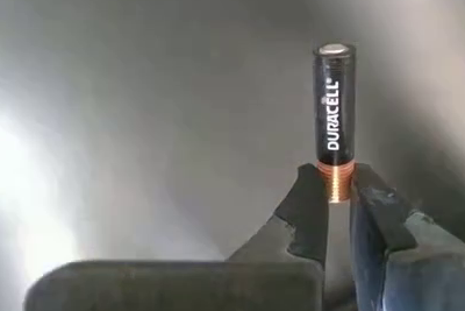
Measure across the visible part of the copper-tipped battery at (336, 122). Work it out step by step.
Real span ≈ 1.0 cm
Opposite edges: (315, 122), (353, 122)
Span in pixels = 353 - 315 = 38 px
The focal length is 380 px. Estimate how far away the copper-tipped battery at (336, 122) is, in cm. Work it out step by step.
Distance from the camera = focal length * real span / span in pixels = 380 * 1.0 / 38 = 10.0 cm
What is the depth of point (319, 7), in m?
0.181
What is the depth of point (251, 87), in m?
0.198
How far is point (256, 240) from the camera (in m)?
0.066
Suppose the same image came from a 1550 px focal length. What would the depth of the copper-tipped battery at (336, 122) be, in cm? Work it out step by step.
Distance from the camera = focal length * real span / span in pixels = 1550 * 1.0 / 38 = 40.8 cm
